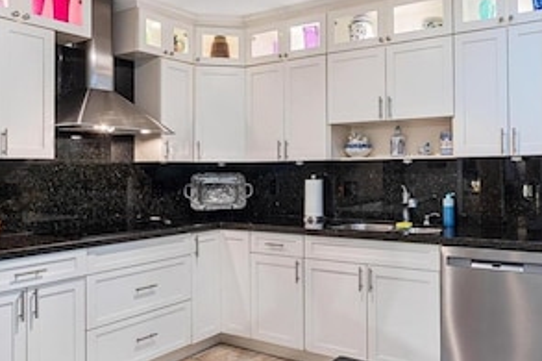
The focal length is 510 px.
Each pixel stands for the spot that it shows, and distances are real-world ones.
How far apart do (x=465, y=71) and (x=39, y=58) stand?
8.46 ft

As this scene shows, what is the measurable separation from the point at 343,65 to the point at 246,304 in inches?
73.0

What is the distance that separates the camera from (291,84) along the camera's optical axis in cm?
383

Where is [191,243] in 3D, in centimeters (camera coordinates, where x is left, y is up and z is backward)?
(54, -43, -366)

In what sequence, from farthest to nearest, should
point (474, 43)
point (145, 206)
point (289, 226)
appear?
point (145, 206) > point (289, 226) > point (474, 43)

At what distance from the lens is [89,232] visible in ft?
11.0

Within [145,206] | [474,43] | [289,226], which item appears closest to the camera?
[474,43]

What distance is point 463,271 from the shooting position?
273 centimetres

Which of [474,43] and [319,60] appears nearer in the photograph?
[474,43]

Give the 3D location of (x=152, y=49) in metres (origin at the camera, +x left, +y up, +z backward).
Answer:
(0.84, 0.96, -3.76)

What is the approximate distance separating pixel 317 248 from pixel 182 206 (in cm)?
150

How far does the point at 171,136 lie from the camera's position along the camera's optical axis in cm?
386

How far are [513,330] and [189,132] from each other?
2.63m

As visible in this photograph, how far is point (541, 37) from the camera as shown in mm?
2735

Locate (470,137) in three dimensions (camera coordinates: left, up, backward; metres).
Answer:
(-1.25, 0.27, -3.01)

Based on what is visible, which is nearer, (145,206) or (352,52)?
(352,52)

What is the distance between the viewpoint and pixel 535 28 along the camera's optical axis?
2750 millimetres

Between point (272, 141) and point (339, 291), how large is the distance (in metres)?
1.31

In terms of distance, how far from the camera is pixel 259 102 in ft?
13.2

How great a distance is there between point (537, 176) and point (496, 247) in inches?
30.0

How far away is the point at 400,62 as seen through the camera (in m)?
3.29

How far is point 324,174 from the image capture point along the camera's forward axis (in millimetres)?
4015
